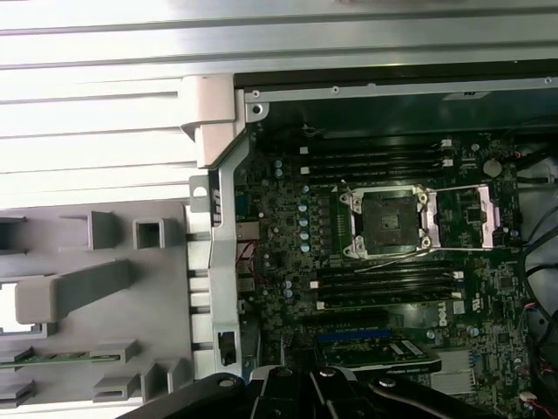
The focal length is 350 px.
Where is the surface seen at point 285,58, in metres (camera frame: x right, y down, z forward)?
(0.009, -0.174, 0.387)

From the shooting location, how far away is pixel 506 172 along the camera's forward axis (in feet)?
1.210

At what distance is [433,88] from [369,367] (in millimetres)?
221

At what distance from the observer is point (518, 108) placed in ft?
0.920

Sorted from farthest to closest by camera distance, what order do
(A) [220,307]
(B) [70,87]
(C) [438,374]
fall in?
(B) [70,87] > (C) [438,374] > (A) [220,307]

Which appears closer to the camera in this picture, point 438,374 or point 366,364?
point 366,364

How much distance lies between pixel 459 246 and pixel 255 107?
274 mm

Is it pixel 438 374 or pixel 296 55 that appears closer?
pixel 438 374

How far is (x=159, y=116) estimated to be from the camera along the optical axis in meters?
0.382

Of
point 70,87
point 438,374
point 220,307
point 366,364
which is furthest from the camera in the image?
point 70,87

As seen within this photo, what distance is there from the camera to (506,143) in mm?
370

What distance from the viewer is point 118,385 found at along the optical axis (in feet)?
1.133

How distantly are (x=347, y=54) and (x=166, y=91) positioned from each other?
0.678ft

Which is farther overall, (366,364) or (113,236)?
(113,236)

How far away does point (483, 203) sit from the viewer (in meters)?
0.315

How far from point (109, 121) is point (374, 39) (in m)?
0.311

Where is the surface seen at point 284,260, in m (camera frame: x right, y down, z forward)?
(0.008, 0.049, 0.359)

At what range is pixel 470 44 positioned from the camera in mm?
392

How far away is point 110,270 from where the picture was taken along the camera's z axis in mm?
333

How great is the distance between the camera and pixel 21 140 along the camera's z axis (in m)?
0.378

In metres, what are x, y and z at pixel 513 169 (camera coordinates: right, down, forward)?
(0.255, -0.047, 0.369)

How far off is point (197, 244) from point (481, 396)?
34.3cm

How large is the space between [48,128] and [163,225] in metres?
0.183
